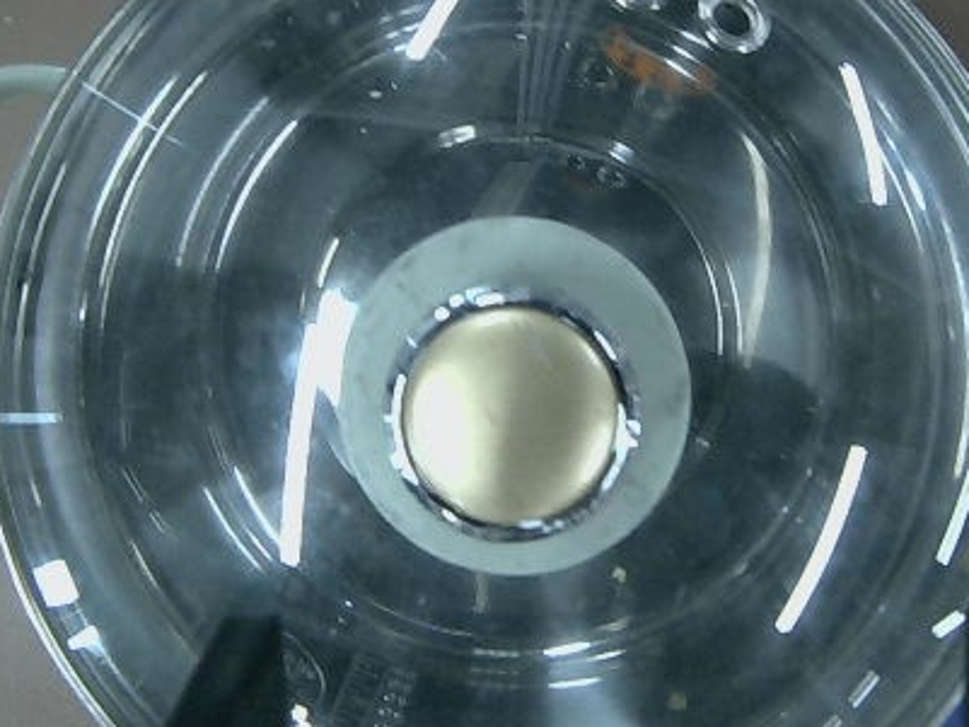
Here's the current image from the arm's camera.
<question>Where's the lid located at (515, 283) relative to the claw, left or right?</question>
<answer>left</answer>
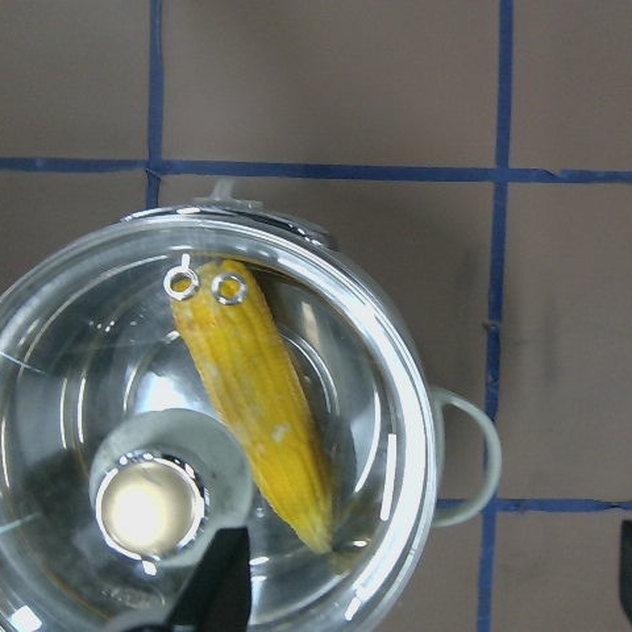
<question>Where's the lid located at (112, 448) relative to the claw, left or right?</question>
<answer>left</answer>
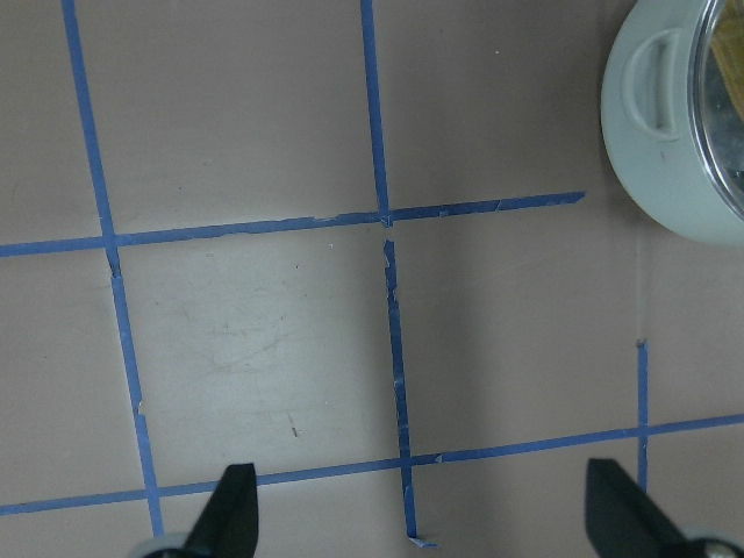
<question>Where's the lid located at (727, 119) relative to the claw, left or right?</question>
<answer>right</answer>
